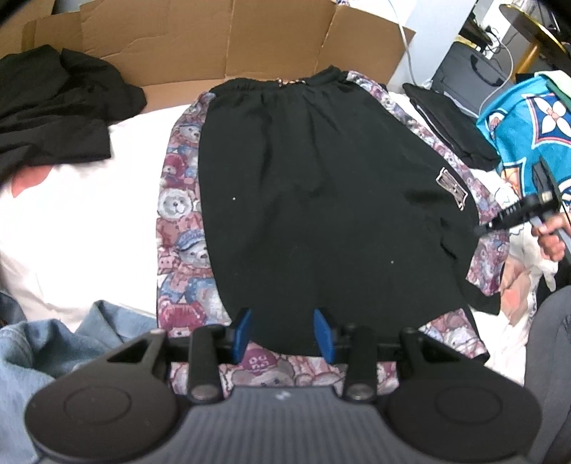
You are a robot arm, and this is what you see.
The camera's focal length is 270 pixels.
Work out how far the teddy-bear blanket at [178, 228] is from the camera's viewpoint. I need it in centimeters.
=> Approx. 24.3 centimeters
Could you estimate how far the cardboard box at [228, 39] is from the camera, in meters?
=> Approx. 0.390 meters
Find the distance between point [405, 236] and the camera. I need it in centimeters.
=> Approx. 29.9 centimeters
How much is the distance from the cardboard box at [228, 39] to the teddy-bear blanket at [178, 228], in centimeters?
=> Approx. 42.2 centimeters
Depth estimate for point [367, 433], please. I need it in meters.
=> Approx. 0.043 meters
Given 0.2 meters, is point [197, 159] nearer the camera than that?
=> Nope
